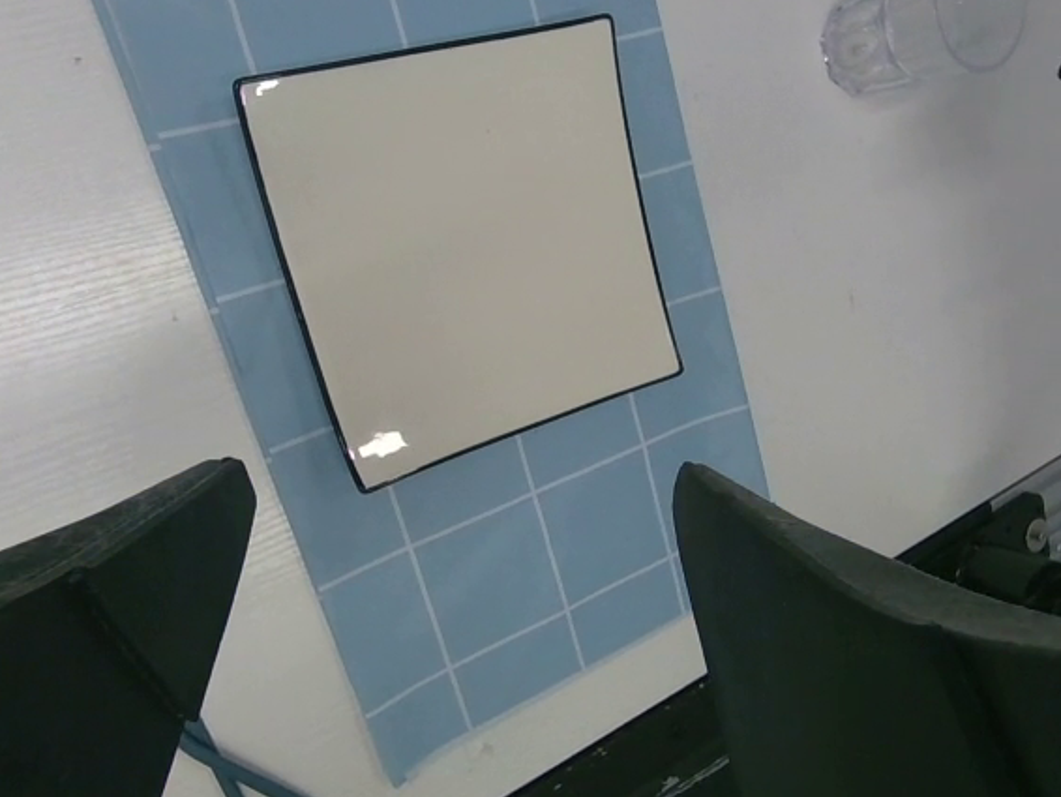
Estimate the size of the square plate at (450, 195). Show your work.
Actual span ≈ 21.3 cm
Opposite edges: (422, 50), (500, 438)
Apparent span = √((500 - 422)² + (438 - 50)²) = 396 px
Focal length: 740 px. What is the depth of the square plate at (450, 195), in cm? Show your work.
Distance from the camera = focal length · actual span / apparent span = 740 · 21.3 / 396 = 39.8 cm
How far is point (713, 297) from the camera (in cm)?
48.4
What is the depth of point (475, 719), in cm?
45.1
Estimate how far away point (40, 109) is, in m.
0.332
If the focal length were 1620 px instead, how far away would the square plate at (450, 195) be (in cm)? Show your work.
Distance from the camera = focal length · actual span / apparent span = 1620 · 21.3 / 396 = 87.1 cm
